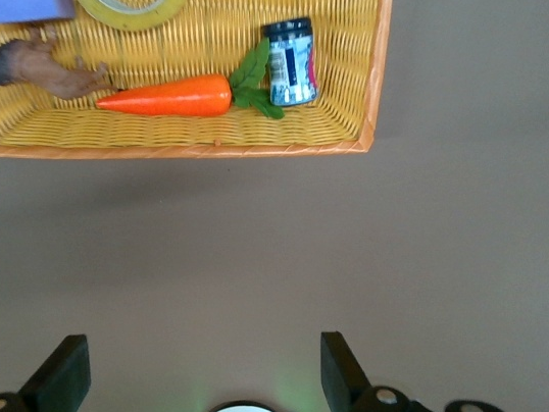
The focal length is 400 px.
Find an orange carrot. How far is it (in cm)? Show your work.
Position in the image: (203, 96)
Edge pixels: (111, 95), (232, 95)
Size in the image = 232 - 111 = 121 px
Real size: about 12.6 cm
Depth = focal length * real size / size in the image = 400 * 12.6 / 121 = 41.7 cm
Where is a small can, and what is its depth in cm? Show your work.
Position in the image: (294, 87)
Edge pixels: (286, 20), (296, 104)
Size in the image = sqrt((296 - 286)^2 + (104 - 20)^2) = 85 px
Real size: about 7.7 cm
Depth = focal length * real size / size in the image = 400 * 7.7 / 85 = 36.2 cm
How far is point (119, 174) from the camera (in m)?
0.465
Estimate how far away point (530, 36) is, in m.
0.409
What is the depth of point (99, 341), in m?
0.568
